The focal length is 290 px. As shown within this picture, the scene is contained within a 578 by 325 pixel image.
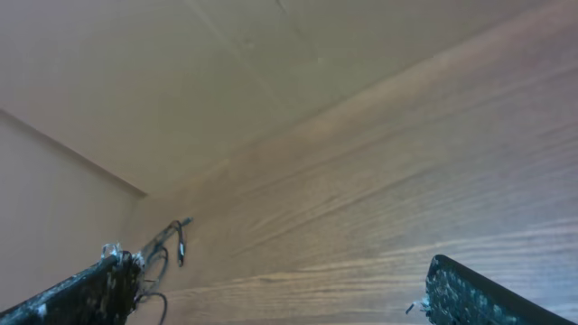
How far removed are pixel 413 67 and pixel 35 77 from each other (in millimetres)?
878

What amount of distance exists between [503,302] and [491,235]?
1.119 feet

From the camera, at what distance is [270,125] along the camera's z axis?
75.4cm

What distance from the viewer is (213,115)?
74.7cm

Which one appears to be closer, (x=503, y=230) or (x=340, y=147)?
(x=503, y=230)

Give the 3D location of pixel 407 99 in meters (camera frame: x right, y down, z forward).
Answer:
(0.227, -0.115, 0.546)

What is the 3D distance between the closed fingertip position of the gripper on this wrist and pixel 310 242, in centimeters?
42.1

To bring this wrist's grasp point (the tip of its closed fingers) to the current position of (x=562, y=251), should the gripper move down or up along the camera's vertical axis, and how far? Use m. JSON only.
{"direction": "down", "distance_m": 0.057}

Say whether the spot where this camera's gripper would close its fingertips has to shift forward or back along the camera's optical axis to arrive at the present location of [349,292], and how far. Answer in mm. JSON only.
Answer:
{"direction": "forward", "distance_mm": 313}

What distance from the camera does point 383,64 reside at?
598 millimetres

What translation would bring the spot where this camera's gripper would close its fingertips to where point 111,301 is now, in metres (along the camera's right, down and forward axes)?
(-0.047, 0.003, -0.016)

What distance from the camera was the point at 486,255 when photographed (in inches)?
13.09

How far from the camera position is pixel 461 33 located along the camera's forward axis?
0.54 metres

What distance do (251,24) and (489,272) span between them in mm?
542

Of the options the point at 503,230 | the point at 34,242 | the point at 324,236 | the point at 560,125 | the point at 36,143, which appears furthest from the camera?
the point at 36,143

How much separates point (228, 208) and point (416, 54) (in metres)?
0.53

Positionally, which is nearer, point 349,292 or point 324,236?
point 349,292

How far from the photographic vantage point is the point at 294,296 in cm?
45.8

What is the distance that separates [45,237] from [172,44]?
71.6 cm

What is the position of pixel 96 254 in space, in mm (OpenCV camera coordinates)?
(-629, 308, 961)

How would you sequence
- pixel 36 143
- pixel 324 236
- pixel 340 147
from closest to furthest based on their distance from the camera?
pixel 324 236 → pixel 340 147 → pixel 36 143

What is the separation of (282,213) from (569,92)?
47.0cm

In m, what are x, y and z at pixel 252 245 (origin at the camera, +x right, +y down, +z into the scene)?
(-0.068, 0.167, 0.585)

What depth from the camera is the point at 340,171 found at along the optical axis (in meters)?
0.55

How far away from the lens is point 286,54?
0.60 m

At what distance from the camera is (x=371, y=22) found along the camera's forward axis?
0.54 m

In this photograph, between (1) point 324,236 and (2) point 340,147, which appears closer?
(1) point 324,236
